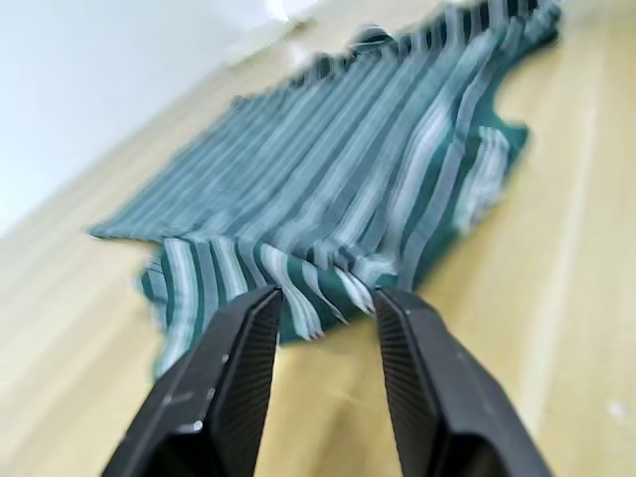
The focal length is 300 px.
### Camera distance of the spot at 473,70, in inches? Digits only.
9.2

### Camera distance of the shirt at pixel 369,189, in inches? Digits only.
7.5

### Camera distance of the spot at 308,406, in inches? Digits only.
4.9

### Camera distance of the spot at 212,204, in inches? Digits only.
10.7

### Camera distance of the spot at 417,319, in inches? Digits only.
2.7

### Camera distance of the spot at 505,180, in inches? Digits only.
6.3

